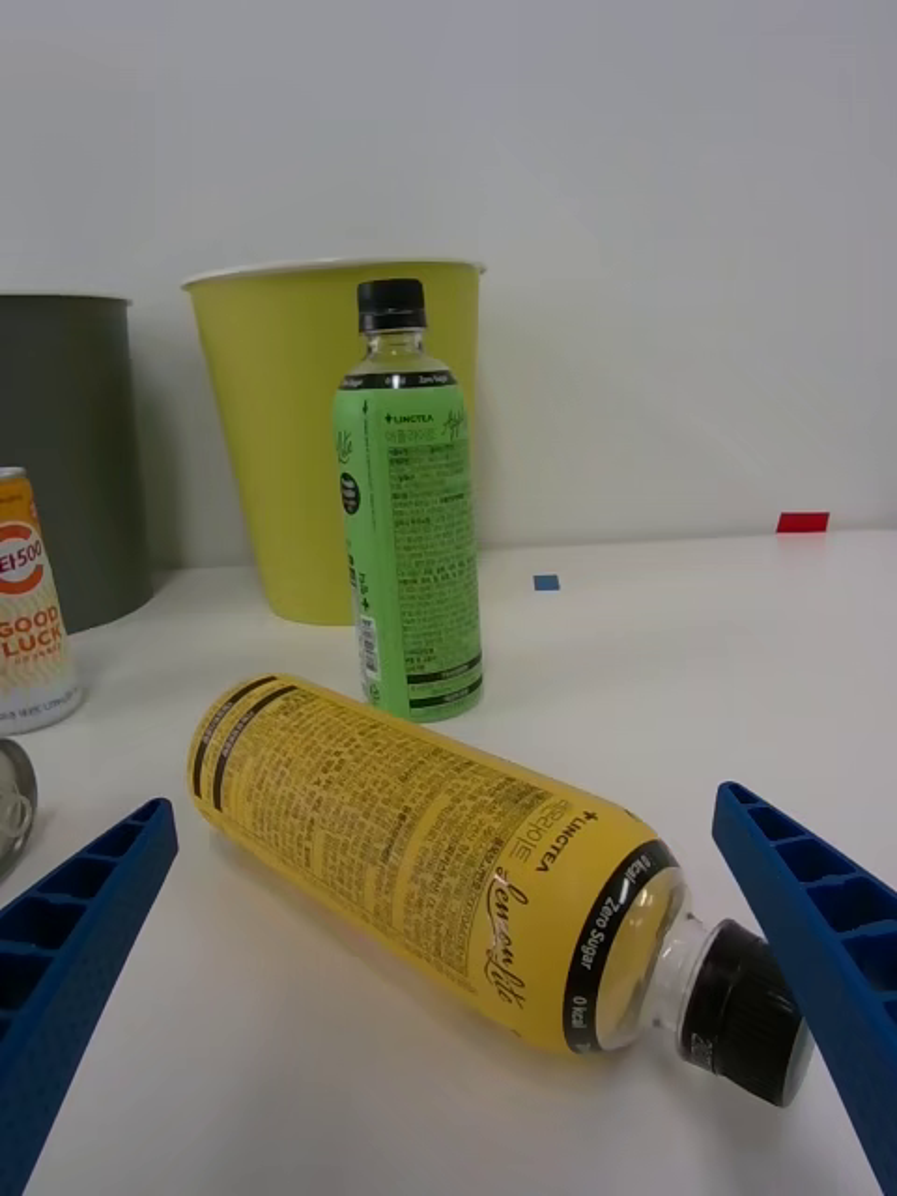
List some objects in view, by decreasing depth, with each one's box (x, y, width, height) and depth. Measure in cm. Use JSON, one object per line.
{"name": "dark gray bucket", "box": [0, 293, 151, 339], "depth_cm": 49.3}
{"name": "yellow bucket", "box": [183, 260, 299, 364], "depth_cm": 43.6}
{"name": "green bottle", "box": [335, 278, 147, 443], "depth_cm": 31.8}
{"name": "yellow bottle", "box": [189, 675, 622, 429], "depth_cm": 16.7}

